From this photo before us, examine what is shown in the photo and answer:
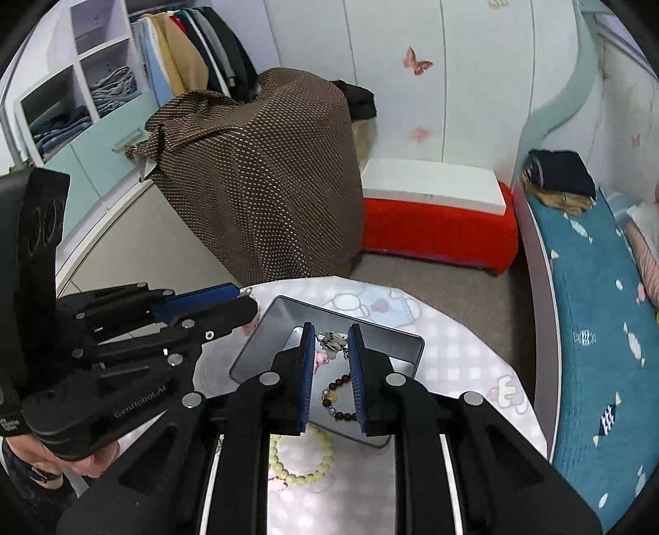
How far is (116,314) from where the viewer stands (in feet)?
0.35

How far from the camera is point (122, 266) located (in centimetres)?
61.2

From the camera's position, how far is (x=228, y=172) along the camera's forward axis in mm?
552

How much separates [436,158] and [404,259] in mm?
533

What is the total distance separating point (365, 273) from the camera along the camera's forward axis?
121.7cm

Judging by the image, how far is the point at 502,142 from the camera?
0.86 metres

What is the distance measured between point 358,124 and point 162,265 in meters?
0.96

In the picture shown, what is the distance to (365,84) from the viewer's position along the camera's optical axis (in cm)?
91.5

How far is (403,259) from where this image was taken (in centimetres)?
122.4

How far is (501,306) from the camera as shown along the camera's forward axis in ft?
3.10

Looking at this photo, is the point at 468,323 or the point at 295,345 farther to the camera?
the point at 468,323

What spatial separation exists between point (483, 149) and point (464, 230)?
43.3 centimetres

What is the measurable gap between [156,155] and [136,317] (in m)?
0.77

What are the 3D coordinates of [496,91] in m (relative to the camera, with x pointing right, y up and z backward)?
(0.704, 0.741, -0.695)

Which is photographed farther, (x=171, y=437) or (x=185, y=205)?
(x=185, y=205)

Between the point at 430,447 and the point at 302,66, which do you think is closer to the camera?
the point at 430,447

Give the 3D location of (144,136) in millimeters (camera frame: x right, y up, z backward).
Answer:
(-652, 464, -629)

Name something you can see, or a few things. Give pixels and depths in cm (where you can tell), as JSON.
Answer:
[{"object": "cream-yellow beaded bracelet", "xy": [301, 465]}, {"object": "silver clip", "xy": [332, 342]}, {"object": "shallow rectangular grey metal tray", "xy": [406, 350], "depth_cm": 21.1}, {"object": "pale pink-and-white checked cloth", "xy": [461, 354], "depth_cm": 23.2}]
